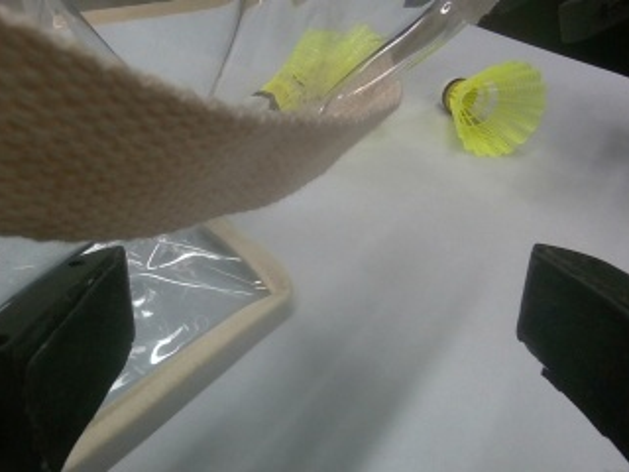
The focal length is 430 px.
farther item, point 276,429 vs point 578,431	point 578,431
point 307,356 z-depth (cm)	17.2
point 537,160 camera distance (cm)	32.7
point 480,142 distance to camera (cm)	32.3
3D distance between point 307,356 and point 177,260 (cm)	7.1
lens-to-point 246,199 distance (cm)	7.7
